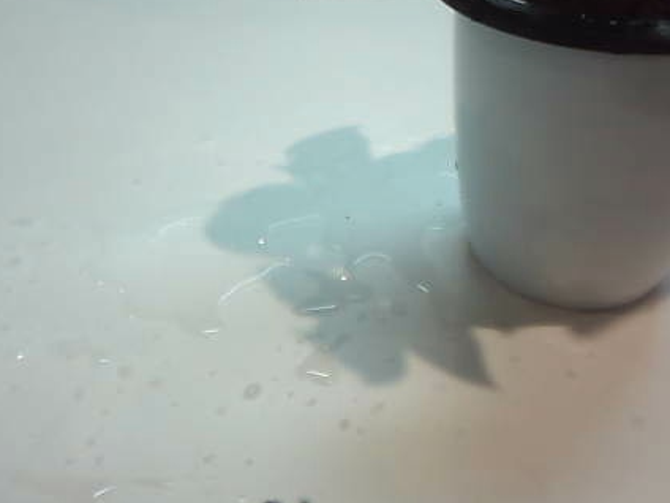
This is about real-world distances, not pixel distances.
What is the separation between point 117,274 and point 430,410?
149mm

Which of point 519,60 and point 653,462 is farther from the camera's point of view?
point 653,462

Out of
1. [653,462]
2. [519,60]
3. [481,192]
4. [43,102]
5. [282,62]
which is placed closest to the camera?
[519,60]

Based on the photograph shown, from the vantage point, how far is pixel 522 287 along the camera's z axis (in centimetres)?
30.3

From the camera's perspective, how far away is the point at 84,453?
24.5cm

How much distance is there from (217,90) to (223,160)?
0.272 ft

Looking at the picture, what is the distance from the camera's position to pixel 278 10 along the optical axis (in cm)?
56.7

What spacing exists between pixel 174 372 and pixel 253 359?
1.17 inches

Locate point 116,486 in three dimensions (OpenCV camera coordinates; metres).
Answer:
(-0.070, 0.076, 0.235)

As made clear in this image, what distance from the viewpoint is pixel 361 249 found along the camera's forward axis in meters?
0.333

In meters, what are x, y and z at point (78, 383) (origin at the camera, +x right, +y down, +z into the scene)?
(-0.094, 0.048, 0.268)

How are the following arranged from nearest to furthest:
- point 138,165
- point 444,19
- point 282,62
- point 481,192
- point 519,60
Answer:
point 519,60, point 481,192, point 138,165, point 282,62, point 444,19

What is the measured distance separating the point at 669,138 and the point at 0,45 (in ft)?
1.460

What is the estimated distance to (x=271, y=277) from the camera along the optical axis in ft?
1.037

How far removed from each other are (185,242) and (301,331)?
0.079 meters

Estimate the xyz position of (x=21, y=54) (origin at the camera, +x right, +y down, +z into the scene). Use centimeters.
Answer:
(-21.0, -13.2, 48.9)

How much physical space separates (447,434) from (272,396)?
6.5cm

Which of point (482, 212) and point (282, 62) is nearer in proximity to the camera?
point (482, 212)

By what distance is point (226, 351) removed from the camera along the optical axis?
0.923 feet

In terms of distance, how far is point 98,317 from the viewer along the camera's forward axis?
0.295 meters

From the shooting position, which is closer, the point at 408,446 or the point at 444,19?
the point at 408,446

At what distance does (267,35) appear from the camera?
0.526m

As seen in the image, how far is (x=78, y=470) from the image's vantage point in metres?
0.239
